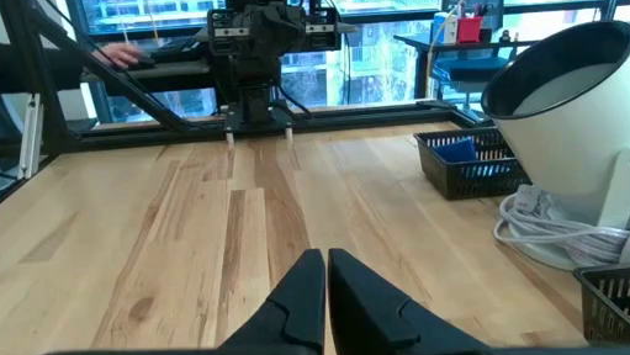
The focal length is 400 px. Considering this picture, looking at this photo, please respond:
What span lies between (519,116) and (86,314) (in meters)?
0.381

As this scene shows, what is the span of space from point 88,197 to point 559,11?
421.3 cm

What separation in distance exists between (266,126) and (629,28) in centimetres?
52.6

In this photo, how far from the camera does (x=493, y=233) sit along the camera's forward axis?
0.413 metres

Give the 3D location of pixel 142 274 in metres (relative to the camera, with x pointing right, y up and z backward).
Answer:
(-0.165, -0.092, -0.368)

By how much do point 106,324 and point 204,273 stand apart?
0.093 meters

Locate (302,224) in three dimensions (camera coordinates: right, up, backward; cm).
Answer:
(-1.4, -5.3, -44.4)

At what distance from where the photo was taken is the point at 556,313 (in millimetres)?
310

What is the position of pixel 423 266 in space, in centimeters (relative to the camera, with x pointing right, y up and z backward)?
(9.9, -8.2, -36.9)

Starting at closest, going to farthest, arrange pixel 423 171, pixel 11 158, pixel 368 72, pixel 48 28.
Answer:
pixel 423 171 < pixel 48 28 < pixel 11 158 < pixel 368 72

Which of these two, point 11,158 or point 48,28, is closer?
point 48,28

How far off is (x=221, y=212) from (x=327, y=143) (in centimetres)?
26.7

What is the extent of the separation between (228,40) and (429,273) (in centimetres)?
37.6

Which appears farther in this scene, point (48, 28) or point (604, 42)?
point (48, 28)

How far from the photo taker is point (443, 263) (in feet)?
1.228

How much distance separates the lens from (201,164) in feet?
2.024

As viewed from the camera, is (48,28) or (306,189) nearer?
(306,189)

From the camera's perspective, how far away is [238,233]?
0.431 m

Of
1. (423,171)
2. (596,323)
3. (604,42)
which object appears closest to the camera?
(596,323)

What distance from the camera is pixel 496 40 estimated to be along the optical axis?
2546mm

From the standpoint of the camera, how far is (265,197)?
1.666ft

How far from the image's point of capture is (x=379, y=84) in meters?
3.687

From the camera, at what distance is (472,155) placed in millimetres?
529
